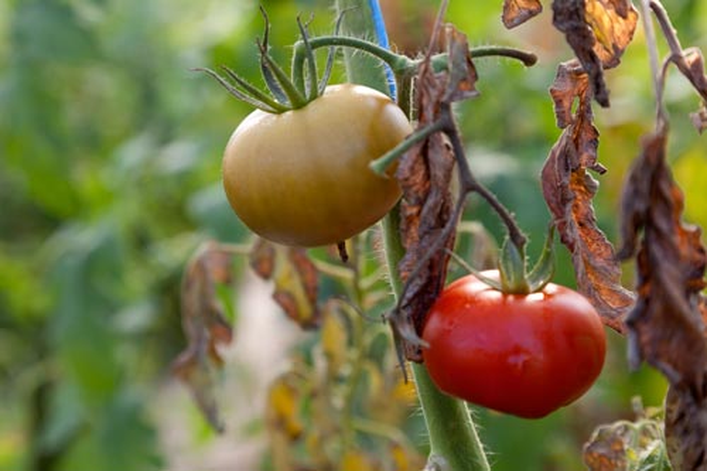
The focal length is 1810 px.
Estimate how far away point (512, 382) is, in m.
0.643
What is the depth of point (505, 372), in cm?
64.2
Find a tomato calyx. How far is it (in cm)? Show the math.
Location: (279, 77)
Endpoints: (226, 89), (332, 62)
Apparent size = sqrt((332 - 226)^2 + (89 - 62)^2) = 109 px
Real size: about 4.0 cm
Distance = focal length * real size / apparent size = 1810 * 4.0 / 109 = 66.4 cm
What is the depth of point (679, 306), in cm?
59.8
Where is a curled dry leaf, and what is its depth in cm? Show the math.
Location: (429, 193)
Endpoints: (406, 357), (451, 26)
Apparent size = sqrt((451 - 406)^2 + (357 - 26)^2) = 334 px
Real size: about 11.9 cm
Distance = focal length * real size / apparent size = 1810 * 11.9 / 334 = 64.5 cm
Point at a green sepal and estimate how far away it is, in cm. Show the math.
Location: (242, 95)
Endpoints: (194, 68), (280, 112)
Apparent size = sqrt((280 - 194)^2 + (112 - 68)^2) = 97 px
Real size: about 3.6 cm
Distance = focal length * real size / apparent size = 1810 * 3.6 / 97 = 67.2 cm
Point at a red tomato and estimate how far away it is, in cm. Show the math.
Location: (513, 347)
Endpoints: (423, 337), (604, 355)
Apparent size = sqrt((604 - 423)^2 + (355 - 337)^2) = 182 px
Real size: about 6.5 cm
Distance = focal length * real size / apparent size = 1810 * 6.5 / 182 = 64.6 cm
